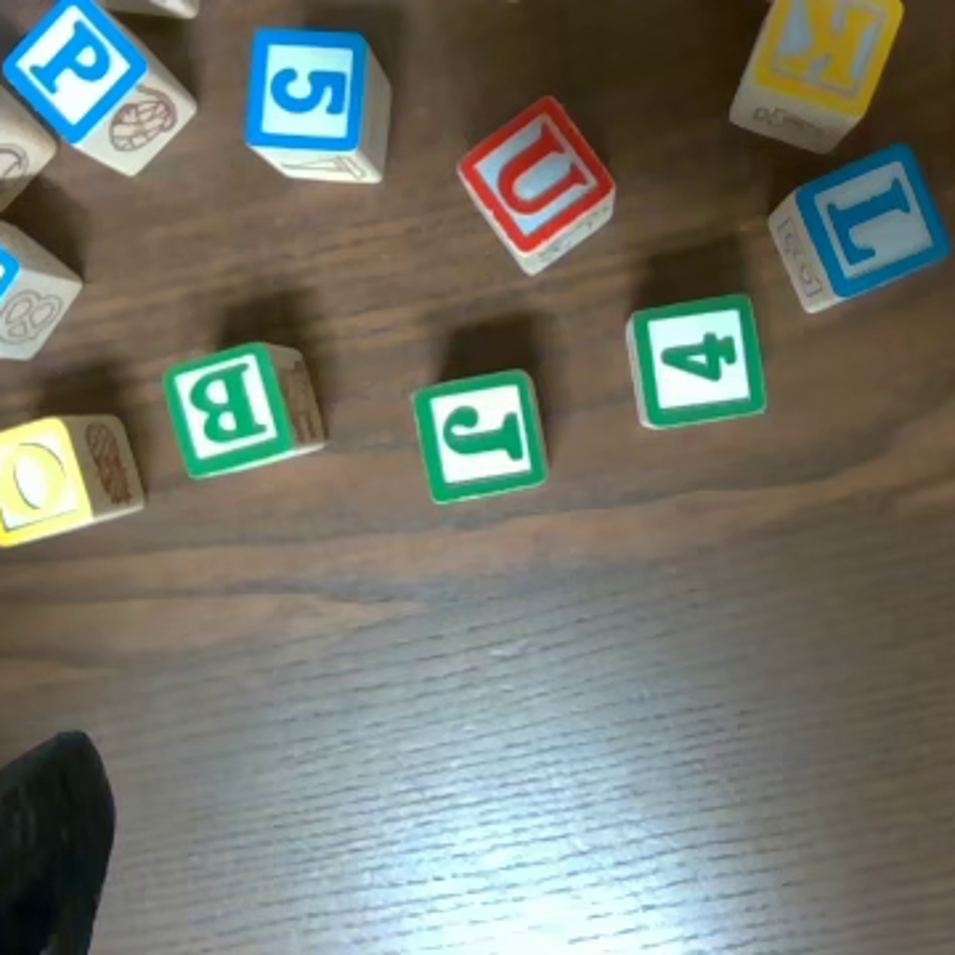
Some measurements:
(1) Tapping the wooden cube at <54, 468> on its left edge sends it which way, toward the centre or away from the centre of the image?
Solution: toward the centre
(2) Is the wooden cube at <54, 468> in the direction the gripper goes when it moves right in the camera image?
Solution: no
